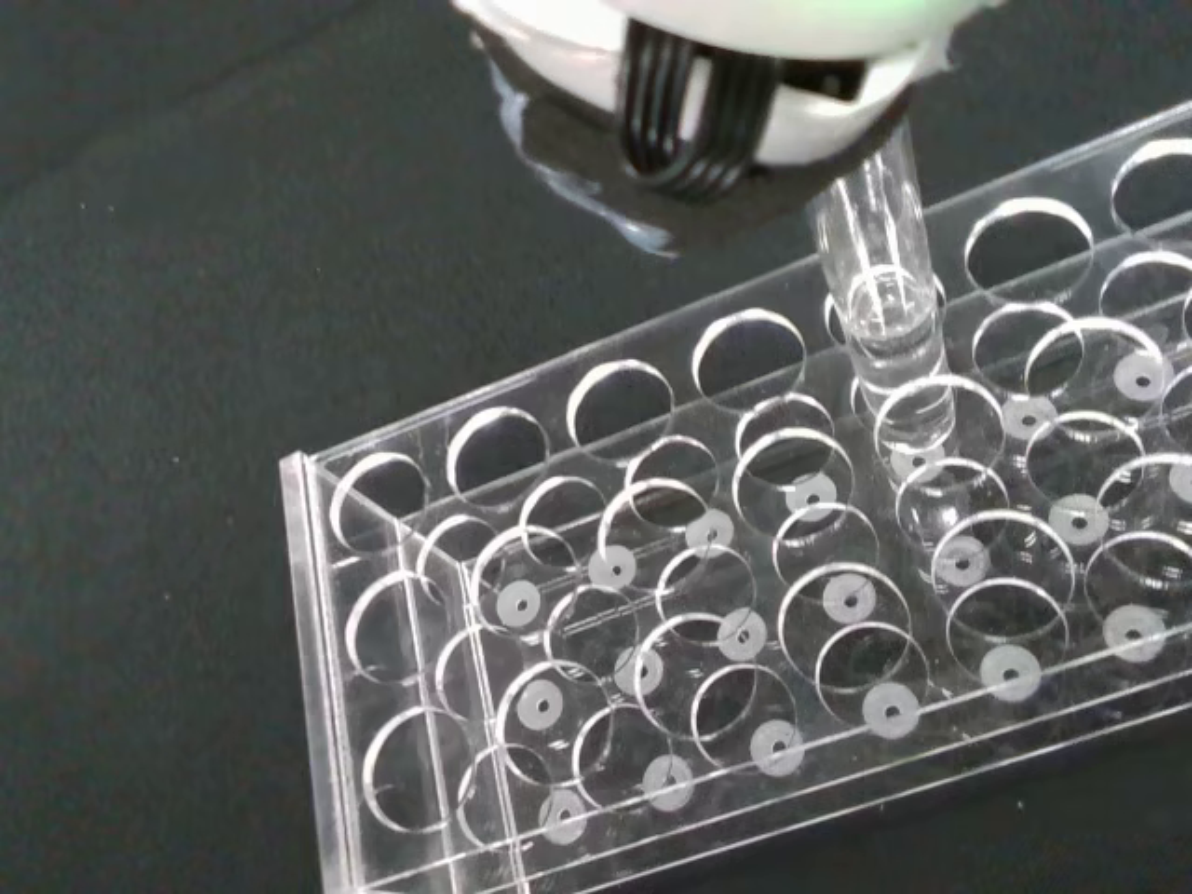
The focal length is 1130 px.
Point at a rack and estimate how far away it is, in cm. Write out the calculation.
Location: (745, 615)
Opposite edges: (696, 304), (859, 807)
Span in pixels = √((859 - 696)² + (807 - 304)²) = 529 px
Actual span ≈ 10.4 cm
Depth = focal length × actual span / span in pixels = 1130 × 10.4 / 529 = 22.2 cm
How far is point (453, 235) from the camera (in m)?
0.317
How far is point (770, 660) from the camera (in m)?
0.241
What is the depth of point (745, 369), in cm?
26.7
